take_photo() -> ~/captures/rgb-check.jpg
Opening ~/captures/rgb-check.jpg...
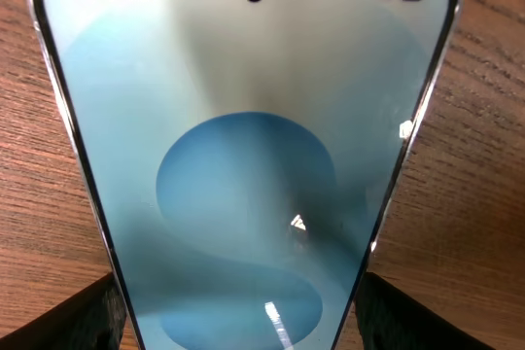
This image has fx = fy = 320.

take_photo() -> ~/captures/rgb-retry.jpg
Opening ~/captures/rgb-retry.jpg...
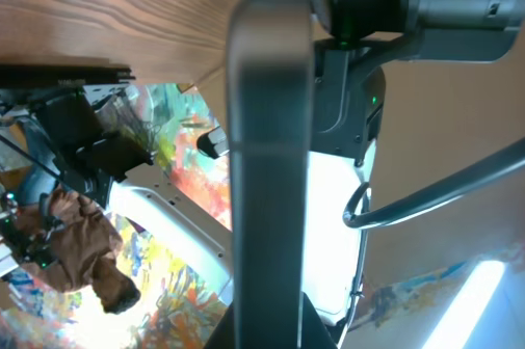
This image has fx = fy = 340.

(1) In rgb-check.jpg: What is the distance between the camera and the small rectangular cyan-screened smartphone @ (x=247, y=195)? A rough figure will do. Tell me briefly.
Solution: Looks like 8 centimetres.
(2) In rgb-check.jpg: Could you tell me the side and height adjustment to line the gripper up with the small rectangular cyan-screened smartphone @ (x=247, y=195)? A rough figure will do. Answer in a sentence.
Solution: Go 0 centimetres to the right and 3 centimetres up.
